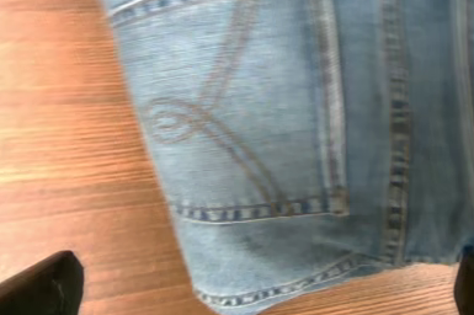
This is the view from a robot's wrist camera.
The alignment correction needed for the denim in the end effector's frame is 37 millimeters right and 20 millimeters up.
